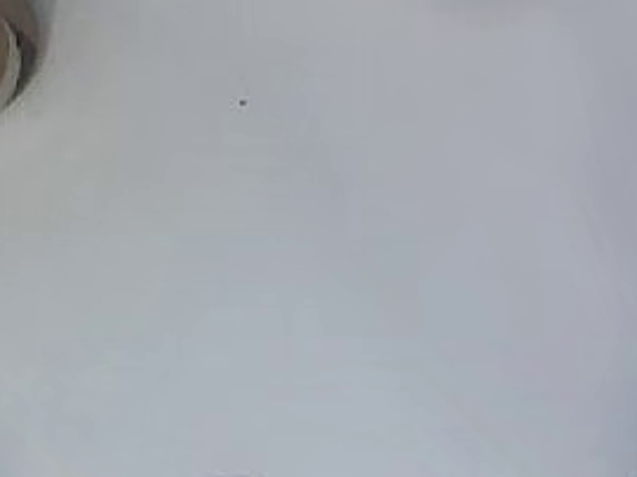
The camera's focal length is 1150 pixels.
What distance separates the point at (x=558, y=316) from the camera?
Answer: Around 0.381 m
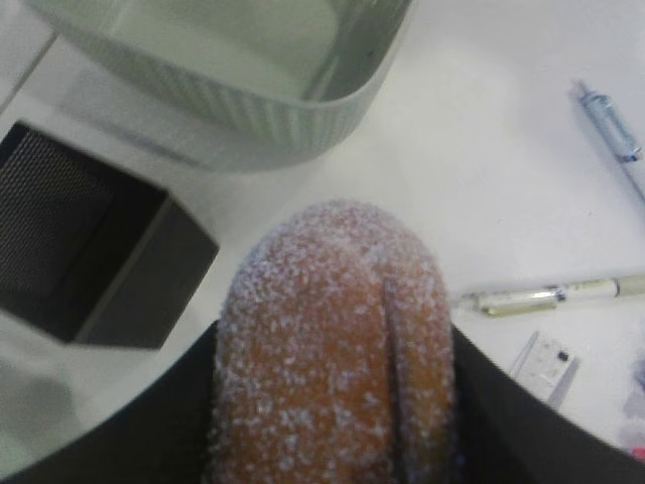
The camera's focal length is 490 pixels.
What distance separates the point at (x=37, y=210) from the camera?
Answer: Around 0.216 m
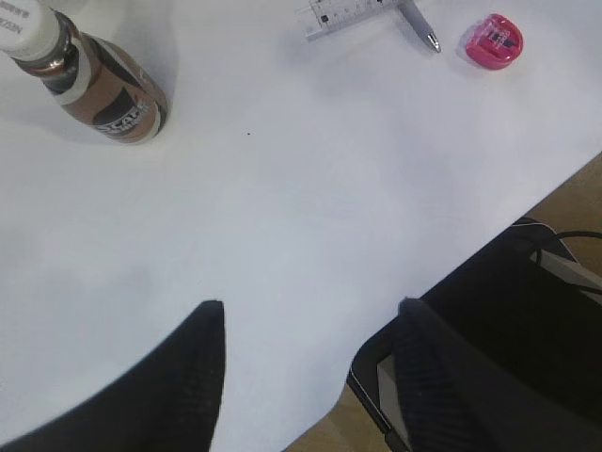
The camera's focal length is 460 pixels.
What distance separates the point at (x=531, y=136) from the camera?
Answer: Around 0.387 m
